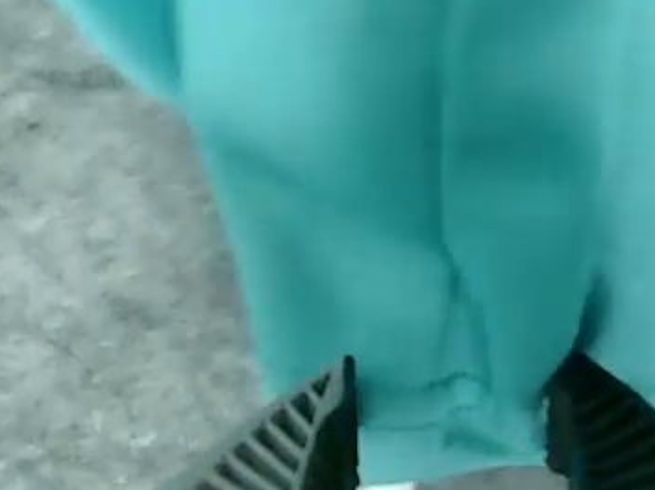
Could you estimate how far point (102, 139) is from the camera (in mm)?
131

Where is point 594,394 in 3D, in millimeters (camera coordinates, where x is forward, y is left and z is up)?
(108, -35, -20)

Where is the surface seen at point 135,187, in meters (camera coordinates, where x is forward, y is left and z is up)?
(0.132, 0.029, 0.009)

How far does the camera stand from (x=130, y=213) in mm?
133

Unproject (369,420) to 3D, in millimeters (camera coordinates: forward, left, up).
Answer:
(125, -6, -26)

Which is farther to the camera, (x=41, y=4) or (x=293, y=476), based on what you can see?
(x=41, y=4)

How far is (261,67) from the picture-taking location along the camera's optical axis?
0.115 m

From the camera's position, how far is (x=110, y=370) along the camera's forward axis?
0.139 metres

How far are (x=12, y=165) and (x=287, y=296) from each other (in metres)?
0.048

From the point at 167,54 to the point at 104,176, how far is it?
0.84 inches

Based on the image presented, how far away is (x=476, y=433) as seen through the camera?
121mm

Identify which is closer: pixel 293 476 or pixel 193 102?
pixel 293 476

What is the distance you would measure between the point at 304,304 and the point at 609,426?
0.153ft

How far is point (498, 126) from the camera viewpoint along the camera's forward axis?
114 mm

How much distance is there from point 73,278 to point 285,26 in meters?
0.054

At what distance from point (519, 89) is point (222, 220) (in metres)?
0.048

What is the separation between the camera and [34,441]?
5.66 inches

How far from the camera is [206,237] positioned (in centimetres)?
13.2

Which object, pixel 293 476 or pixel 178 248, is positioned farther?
pixel 178 248

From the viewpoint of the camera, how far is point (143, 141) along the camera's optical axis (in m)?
0.130
